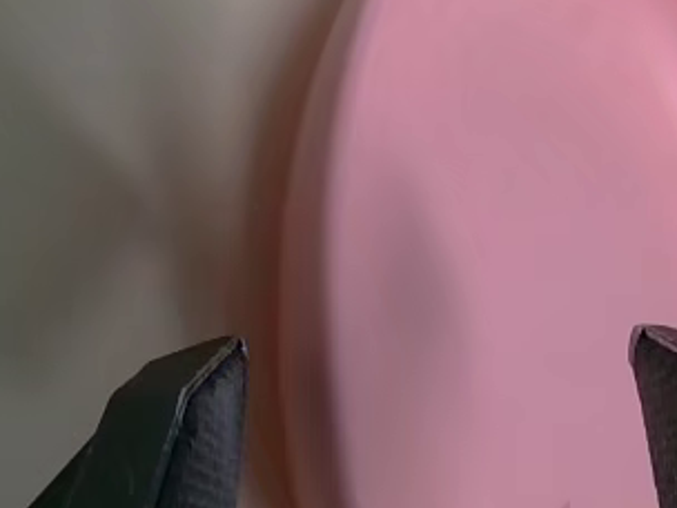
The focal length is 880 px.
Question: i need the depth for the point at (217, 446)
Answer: roughly 8.4 centimetres

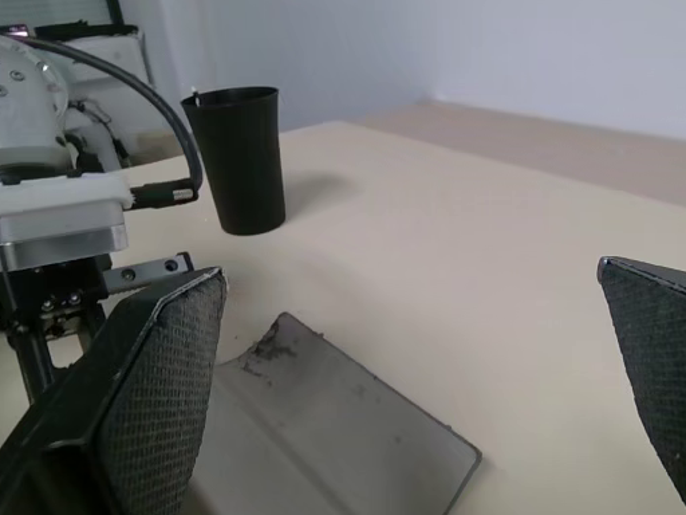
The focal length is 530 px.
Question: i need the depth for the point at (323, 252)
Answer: roughly 41.8 centimetres

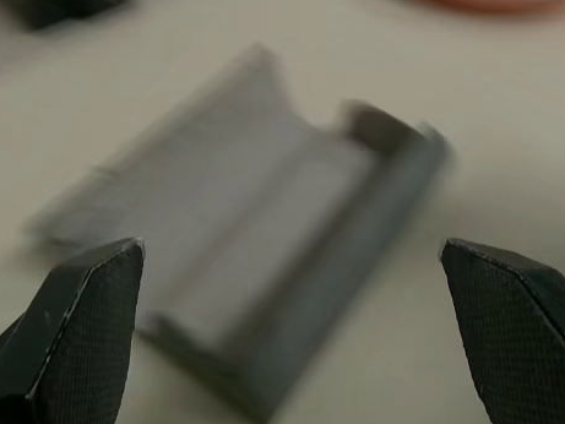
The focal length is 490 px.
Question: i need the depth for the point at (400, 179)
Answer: roughly 24.3 centimetres

